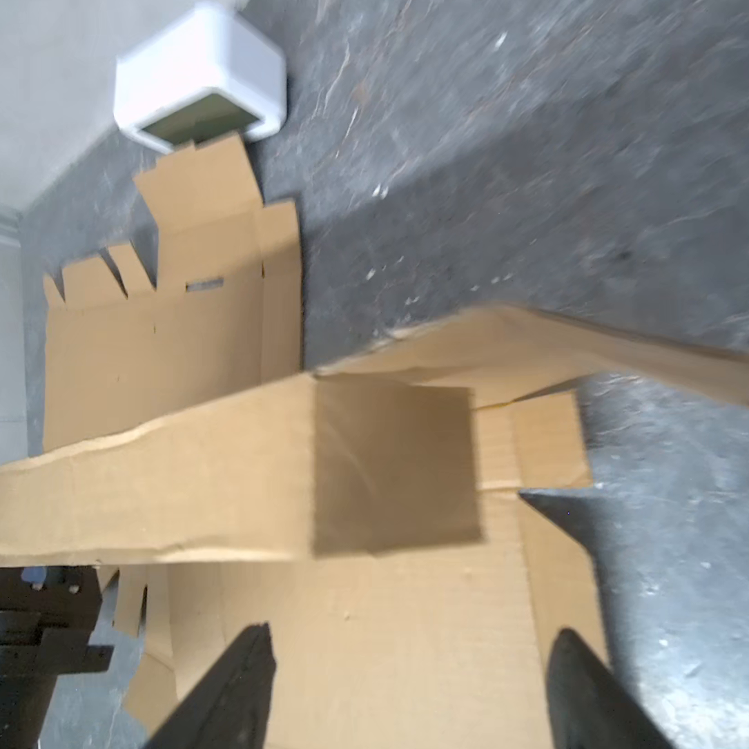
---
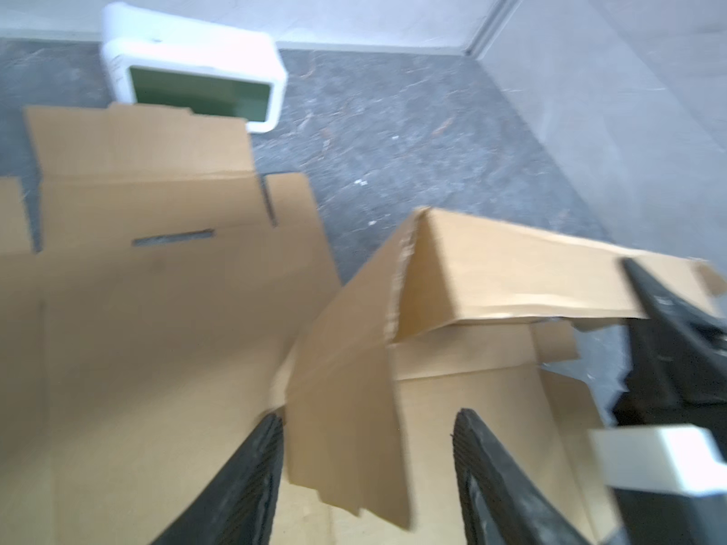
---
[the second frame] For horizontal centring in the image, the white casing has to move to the right.
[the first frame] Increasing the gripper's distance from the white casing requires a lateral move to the right.
